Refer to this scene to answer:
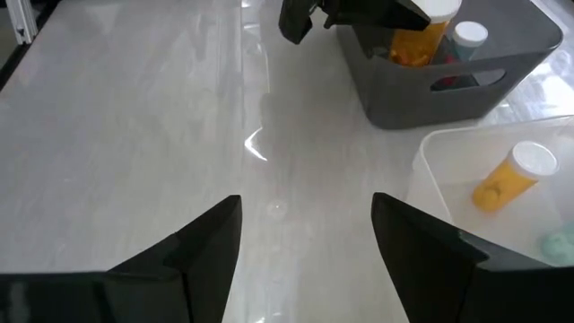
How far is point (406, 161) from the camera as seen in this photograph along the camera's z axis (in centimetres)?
25.8

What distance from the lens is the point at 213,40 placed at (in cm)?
37.7

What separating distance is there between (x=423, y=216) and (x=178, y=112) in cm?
28.4

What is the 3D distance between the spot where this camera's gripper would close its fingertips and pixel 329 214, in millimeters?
133

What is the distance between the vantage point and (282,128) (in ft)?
0.95

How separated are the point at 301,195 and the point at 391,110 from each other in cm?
10.6

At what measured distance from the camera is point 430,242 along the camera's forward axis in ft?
0.23

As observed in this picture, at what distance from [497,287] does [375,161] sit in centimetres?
21.4

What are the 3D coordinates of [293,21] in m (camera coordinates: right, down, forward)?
(0.006, -0.100, 0.209)

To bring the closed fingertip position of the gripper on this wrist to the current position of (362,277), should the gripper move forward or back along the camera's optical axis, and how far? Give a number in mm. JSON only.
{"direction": "forward", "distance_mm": 100}

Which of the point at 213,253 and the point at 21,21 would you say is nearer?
the point at 213,253

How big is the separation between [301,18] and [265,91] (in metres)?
0.12

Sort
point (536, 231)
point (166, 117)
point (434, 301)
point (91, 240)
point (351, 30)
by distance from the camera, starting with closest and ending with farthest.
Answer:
1. point (434, 301)
2. point (536, 231)
3. point (91, 240)
4. point (351, 30)
5. point (166, 117)

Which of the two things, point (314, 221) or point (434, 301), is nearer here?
point (434, 301)

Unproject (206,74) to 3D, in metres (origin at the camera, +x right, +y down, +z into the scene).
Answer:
(-0.092, -0.101, 0.343)

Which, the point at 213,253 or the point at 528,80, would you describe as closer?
the point at 213,253

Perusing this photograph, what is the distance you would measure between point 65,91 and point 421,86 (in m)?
0.39

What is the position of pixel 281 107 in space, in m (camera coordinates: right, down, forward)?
(-0.004, -0.055, 0.305)

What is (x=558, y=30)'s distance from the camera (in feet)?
0.69

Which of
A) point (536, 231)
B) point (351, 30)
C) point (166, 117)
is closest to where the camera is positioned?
point (536, 231)

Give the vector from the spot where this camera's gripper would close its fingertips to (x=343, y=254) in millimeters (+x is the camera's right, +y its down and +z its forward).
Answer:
(33, 52, 110)

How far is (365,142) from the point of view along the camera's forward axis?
0.27 m

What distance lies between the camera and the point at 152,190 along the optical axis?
262mm

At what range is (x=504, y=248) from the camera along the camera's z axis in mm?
65

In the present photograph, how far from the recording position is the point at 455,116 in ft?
0.86

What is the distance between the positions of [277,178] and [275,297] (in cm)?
9.6

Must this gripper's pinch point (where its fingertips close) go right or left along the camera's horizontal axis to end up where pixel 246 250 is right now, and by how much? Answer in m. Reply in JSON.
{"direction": "left", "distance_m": 0.041}
